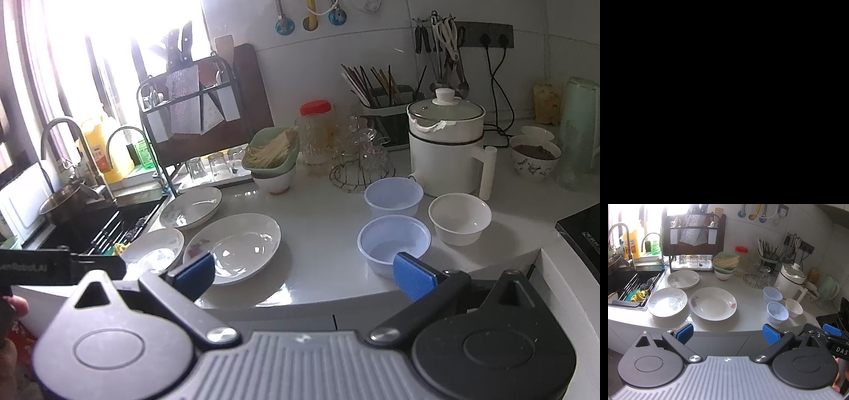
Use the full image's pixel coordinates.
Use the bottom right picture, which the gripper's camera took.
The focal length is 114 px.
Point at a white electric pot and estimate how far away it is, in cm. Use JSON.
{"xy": [791, 282], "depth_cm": 57.2}
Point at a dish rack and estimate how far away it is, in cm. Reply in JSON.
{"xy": [692, 249], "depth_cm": 63.6}
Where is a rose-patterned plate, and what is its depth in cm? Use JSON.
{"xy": [713, 303], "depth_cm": 51.5}
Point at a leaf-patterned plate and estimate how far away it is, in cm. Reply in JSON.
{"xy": [667, 302], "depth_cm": 46.9}
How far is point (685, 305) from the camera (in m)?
0.440
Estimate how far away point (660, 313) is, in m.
0.411
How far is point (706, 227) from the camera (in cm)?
52.3
